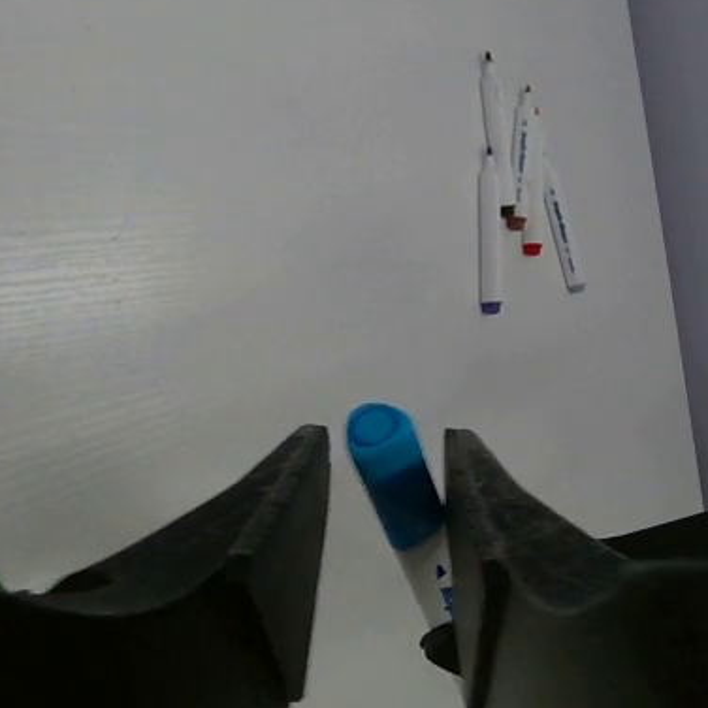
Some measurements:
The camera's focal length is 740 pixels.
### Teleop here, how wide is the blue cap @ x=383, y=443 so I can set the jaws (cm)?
1.1 cm.

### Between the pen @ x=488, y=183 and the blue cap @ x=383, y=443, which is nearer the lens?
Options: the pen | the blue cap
the blue cap

